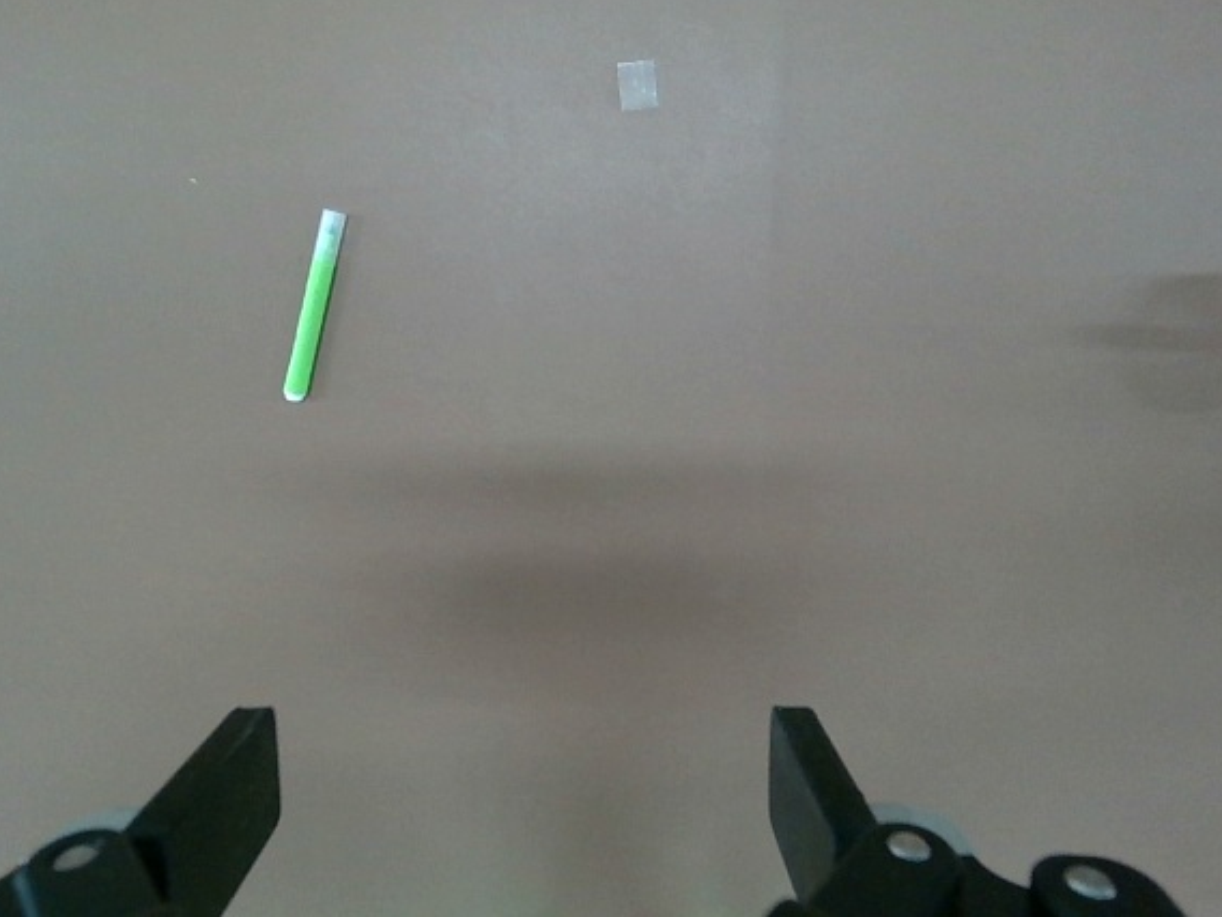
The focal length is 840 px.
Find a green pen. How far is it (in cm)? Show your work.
Location: (336, 222)
Endpoints: (293, 401), (335, 212)
Size in pixels = √((335 − 293)² + (401 − 212)²) = 194 px
Actual size ≈ 13.1 cm
Distance = focal length × actual size / size in pixels = 840 × 13.1 / 194 = 56.7 cm
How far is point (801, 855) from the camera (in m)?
0.131
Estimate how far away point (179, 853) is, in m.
0.115
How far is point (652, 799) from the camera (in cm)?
61.5
